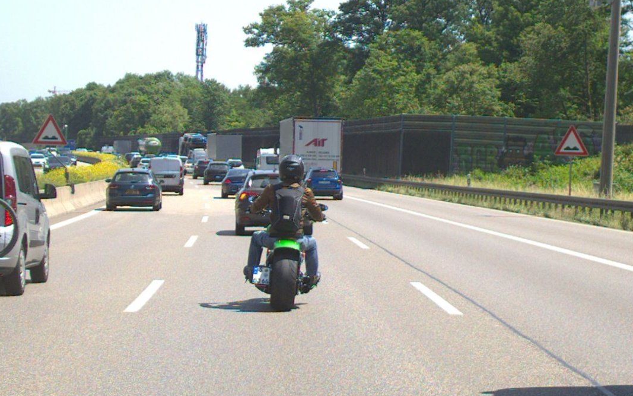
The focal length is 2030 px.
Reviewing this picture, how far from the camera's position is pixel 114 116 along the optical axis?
6815cm

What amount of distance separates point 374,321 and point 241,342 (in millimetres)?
2643

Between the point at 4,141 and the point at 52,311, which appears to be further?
the point at 4,141

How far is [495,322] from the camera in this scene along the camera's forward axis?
2016cm

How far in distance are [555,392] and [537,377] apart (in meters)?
0.95

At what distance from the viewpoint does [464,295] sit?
24.6 m

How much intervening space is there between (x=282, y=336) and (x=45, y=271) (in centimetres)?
798

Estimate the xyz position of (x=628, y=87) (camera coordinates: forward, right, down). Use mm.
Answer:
(68931, 10588, -3722)

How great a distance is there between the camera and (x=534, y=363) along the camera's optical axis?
52.6 feet

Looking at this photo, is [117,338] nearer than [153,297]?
Yes

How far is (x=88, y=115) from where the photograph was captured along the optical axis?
67.9 metres

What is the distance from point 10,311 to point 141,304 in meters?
1.72

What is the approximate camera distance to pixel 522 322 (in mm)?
20351

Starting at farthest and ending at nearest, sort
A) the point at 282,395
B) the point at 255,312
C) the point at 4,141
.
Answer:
the point at 4,141 > the point at 255,312 > the point at 282,395

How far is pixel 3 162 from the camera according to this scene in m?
22.5

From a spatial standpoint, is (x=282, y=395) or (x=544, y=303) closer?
(x=282, y=395)

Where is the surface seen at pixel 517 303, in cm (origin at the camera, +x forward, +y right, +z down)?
(2347, 232, 121)

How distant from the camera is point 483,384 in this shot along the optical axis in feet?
47.5

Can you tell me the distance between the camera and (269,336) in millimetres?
18341

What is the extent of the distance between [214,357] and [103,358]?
902 mm

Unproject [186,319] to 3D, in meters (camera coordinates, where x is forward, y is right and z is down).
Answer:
(20.45, -1.31, 1.21)

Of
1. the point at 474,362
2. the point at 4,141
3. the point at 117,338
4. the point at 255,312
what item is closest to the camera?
the point at 474,362

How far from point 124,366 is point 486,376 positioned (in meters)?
2.77
